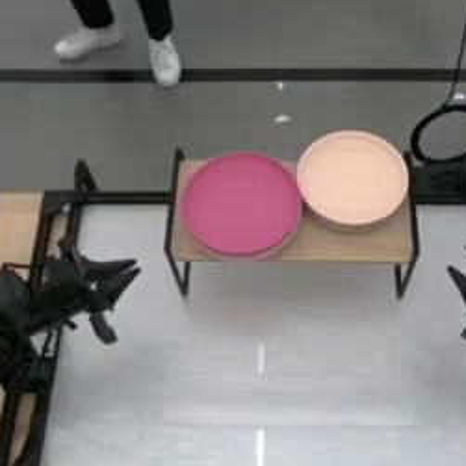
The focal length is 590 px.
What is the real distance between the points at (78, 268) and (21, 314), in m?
0.123
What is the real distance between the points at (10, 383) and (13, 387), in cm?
1.8
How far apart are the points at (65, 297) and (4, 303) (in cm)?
8.8
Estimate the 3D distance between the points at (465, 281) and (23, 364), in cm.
68.8
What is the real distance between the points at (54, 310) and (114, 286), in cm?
9.2
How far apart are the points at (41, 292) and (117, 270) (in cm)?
11.6
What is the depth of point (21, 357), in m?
0.910
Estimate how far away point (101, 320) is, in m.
0.858
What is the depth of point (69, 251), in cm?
90.8
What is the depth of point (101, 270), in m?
0.913
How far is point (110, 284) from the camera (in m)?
0.900
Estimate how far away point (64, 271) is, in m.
0.838
